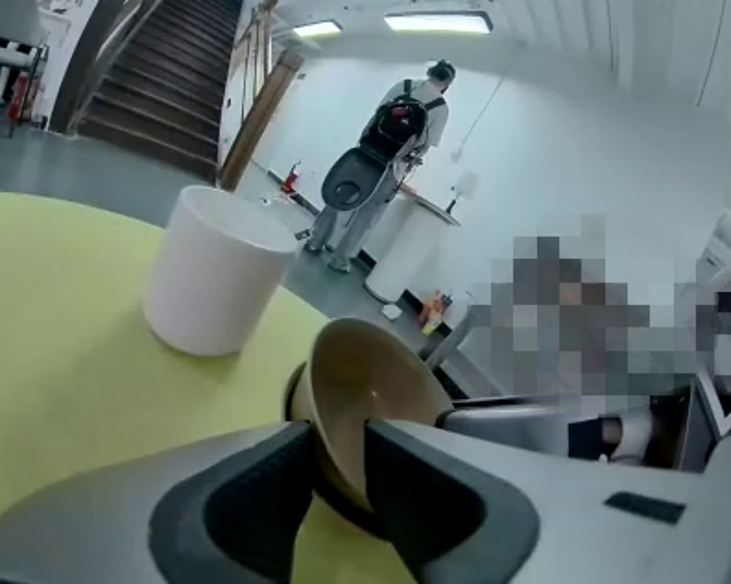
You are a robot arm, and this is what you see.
Of the spot at pixel (539, 154) and the spot at pixel (371, 350), the one farther from the camera is the spot at pixel (539, 154).
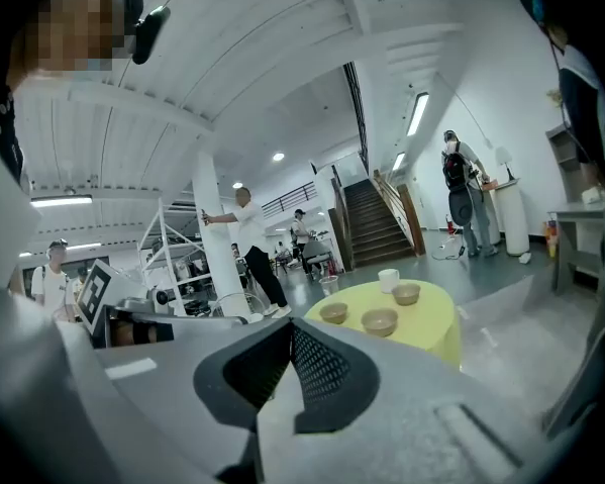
Of the spot at pixel (189, 245) and the spot at pixel (253, 147), the one farther from the camera is the spot at pixel (253, 147).
